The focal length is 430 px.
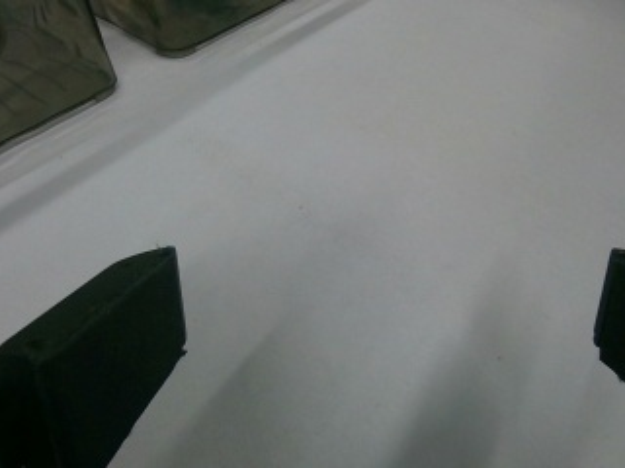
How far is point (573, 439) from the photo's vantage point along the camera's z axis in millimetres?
110

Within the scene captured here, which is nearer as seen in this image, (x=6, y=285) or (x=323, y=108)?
(x=6, y=285)

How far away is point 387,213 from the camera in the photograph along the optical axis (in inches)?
6.08

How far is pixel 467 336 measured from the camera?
127 millimetres

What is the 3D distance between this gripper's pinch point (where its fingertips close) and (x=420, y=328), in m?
0.03

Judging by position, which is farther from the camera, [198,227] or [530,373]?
[198,227]

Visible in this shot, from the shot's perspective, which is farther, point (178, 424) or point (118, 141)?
point (118, 141)

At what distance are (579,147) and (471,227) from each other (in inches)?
3.08

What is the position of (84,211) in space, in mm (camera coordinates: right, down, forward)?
(-76, -8, 150)

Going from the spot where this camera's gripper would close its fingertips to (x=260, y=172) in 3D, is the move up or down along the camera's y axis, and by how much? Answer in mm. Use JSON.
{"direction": "up", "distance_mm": 31}

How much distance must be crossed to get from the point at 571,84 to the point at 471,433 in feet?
0.63

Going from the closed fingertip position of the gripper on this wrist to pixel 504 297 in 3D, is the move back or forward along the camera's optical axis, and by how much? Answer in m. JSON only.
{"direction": "forward", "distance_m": 0.024}

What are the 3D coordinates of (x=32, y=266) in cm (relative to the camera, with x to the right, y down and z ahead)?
(-8.5, 1.0, 13.7)

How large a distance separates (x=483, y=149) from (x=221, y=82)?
0.393 feet

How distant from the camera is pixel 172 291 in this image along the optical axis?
0.271 ft

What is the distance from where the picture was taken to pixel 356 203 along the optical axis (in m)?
0.16

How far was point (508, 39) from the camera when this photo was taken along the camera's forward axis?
9.22 inches

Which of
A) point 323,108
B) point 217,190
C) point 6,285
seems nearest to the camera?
point 6,285

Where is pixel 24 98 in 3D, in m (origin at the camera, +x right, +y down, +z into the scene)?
(-0.100, -0.047, 0.157)

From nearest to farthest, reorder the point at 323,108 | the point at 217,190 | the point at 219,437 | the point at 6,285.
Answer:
the point at 219,437 < the point at 6,285 < the point at 217,190 < the point at 323,108

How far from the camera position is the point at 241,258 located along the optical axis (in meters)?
0.14

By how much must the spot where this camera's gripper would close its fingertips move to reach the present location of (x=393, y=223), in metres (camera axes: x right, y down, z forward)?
(0.009, -0.011, 0.040)

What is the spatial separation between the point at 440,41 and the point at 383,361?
0.608 ft

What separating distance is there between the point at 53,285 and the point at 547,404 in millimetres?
149

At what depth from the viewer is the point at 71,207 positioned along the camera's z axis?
0.15 m

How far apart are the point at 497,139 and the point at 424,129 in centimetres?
3.3

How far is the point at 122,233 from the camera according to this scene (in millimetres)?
145
